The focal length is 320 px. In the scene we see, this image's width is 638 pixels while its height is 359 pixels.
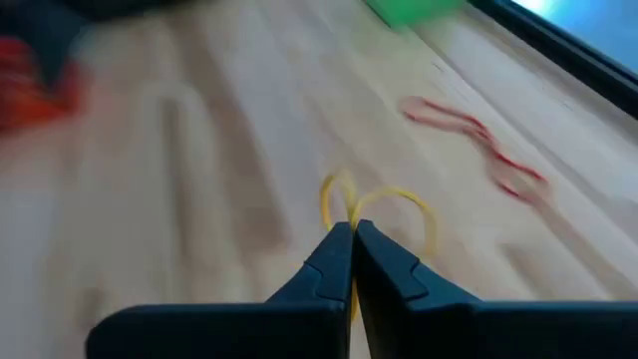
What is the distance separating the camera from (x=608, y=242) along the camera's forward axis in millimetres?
224

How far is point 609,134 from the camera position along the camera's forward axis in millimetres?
277

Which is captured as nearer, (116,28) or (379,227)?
(379,227)

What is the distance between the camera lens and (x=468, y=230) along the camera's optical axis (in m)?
0.239

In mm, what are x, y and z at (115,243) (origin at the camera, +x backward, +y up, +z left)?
(-261, -52, 171)

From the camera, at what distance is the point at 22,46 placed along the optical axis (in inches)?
12.98

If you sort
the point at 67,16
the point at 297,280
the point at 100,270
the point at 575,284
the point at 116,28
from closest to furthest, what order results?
the point at 297,280
the point at 575,284
the point at 100,270
the point at 67,16
the point at 116,28

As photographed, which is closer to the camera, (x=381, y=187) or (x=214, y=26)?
(x=381, y=187)

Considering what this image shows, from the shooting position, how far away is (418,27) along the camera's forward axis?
1.300ft

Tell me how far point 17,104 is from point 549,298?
1.673 ft

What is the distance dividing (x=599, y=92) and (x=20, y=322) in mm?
519

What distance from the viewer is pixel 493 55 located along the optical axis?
0.352 m

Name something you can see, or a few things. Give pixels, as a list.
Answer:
- yellow rubber band (384, 207)

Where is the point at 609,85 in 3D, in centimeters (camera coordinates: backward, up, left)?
(-29.7, 8.8, -26.4)

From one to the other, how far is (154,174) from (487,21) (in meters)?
0.413

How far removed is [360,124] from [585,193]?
0.624 feet

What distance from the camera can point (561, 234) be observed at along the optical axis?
0.231 m

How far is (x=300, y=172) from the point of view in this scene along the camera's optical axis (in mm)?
286
